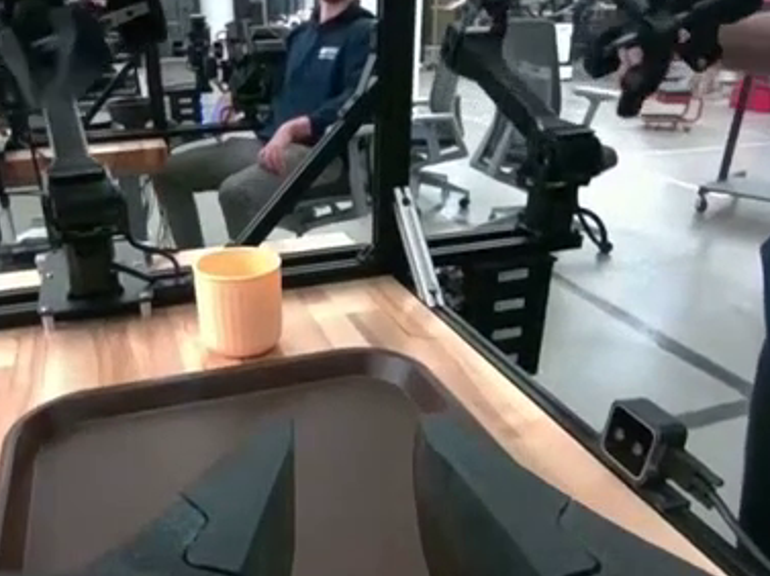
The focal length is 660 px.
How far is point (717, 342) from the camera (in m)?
2.33
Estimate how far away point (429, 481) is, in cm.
9.3
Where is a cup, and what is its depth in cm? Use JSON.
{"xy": [237, 270], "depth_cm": 68.3}
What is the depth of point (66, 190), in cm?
68.7
